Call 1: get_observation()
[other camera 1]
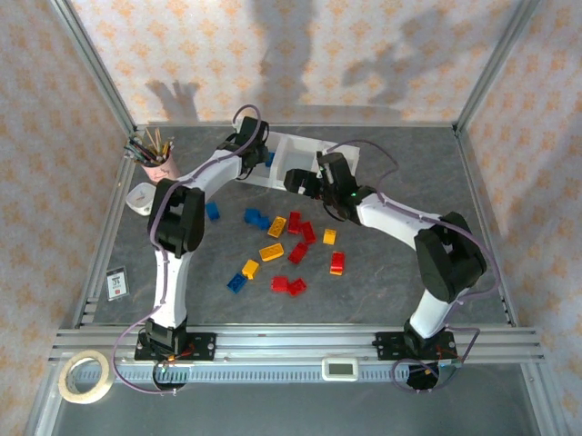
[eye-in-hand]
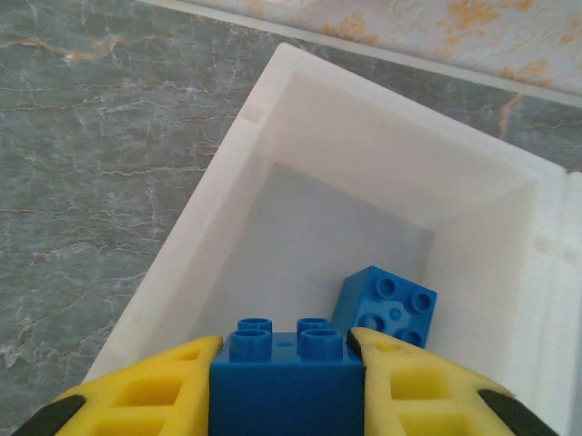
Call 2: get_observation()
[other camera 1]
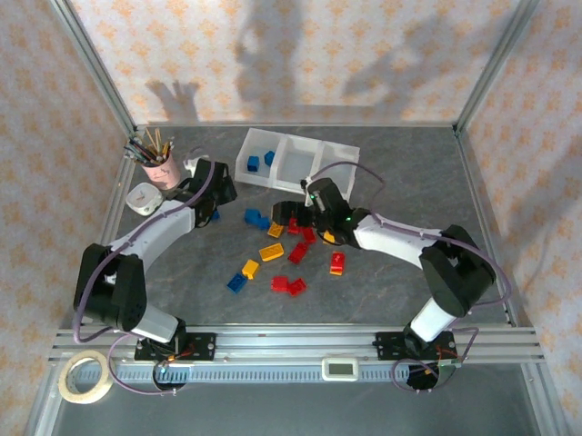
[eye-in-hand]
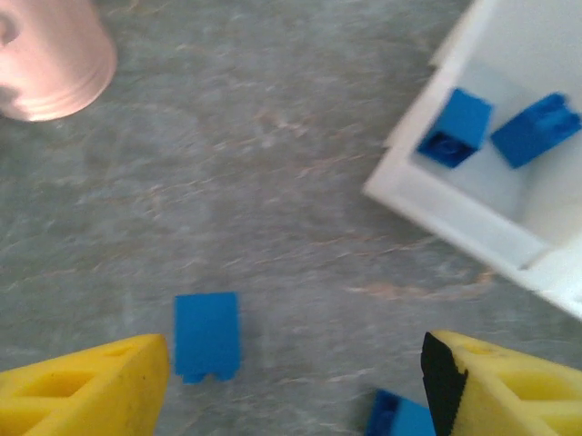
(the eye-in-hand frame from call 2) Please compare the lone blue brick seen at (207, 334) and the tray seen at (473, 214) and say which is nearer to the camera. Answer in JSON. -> {"answer": "lone blue brick"}
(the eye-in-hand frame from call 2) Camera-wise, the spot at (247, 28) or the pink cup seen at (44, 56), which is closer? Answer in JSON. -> {"answer": "pink cup seen at (44, 56)"}
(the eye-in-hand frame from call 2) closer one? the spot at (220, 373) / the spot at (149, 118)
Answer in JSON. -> {"answer": "spot at (220, 373)"}
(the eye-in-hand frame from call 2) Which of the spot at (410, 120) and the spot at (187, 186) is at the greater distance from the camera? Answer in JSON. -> {"answer": "spot at (187, 186)"}
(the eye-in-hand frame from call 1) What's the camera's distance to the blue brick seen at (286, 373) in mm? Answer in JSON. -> {"answer_mm": 66}
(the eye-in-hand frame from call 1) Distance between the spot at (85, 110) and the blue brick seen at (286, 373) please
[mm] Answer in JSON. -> {"answer_mm": 199}
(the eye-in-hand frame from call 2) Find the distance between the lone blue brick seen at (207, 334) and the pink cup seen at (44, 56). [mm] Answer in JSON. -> {"answer_mm": 174}
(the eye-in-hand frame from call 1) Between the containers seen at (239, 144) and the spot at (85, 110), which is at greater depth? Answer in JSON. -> {"answer": "spot at (85, 110)"}
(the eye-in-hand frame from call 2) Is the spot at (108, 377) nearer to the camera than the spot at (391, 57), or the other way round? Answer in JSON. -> {"answer": "spot at (108, 377)"}
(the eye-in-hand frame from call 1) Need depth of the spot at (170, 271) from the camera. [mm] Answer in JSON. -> {"answer_mm": 105}
